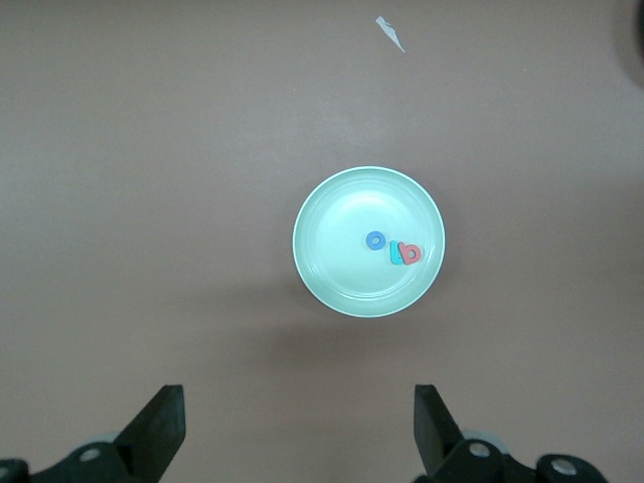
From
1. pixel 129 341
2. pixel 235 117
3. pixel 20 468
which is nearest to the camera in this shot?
pixel 20 468

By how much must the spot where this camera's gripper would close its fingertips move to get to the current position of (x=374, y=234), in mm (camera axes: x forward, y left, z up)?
(357, -77, 77)

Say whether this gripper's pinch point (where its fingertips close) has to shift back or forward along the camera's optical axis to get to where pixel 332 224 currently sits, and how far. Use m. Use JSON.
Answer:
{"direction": "forward", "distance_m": 0.358}

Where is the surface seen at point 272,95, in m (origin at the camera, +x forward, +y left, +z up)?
(0.508, 0.069, 0.197)

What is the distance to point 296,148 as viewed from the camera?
516 mm

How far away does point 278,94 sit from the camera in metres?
0.51

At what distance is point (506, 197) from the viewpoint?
20.61 inches

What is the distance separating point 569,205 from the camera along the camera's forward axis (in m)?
0.53

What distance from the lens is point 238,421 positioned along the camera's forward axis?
0.56 meters

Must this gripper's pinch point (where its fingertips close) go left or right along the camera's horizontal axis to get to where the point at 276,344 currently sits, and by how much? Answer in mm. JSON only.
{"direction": "left", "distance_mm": 58}

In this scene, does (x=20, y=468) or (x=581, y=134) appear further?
(x=581, y=134)

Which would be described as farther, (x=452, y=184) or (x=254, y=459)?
(x=254, y=459)

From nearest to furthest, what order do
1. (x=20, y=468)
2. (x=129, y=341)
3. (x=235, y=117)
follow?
(x=20, y=468)
(x=235, y=117)
(x=129, y=341)

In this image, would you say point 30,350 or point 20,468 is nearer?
point 20,468

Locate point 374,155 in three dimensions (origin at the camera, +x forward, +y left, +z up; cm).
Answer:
(51.7, -6.6, 12.0)

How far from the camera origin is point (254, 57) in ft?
1.65

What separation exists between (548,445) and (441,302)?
27.1 centimetres

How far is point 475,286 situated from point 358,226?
7.19 inches

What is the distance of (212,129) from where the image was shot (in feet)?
1.68

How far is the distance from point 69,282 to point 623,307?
773mm

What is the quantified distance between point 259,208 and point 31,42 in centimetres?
36.0

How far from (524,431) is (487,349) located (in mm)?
138

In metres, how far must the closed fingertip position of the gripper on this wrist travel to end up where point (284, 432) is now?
0.45

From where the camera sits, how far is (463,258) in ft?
1.75

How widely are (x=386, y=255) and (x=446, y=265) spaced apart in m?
0.08

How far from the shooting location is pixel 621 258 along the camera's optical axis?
1.750 feet

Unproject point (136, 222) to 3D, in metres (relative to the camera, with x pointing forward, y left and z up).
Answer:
(0.527, 0.256, 0.031)
